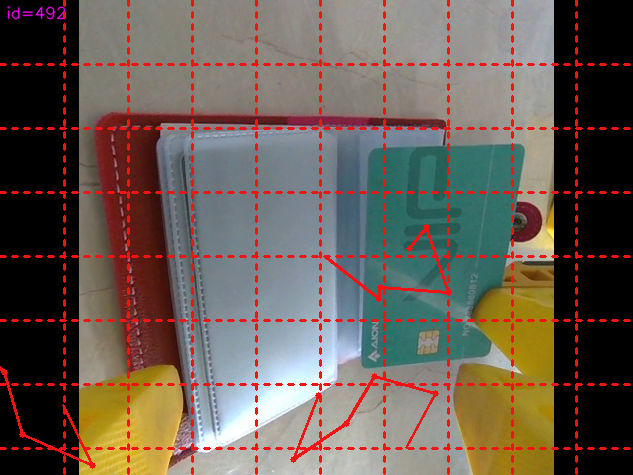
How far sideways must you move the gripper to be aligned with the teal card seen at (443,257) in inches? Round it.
2 in to the right
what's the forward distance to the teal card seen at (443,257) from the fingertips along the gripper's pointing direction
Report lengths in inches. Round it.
2 in
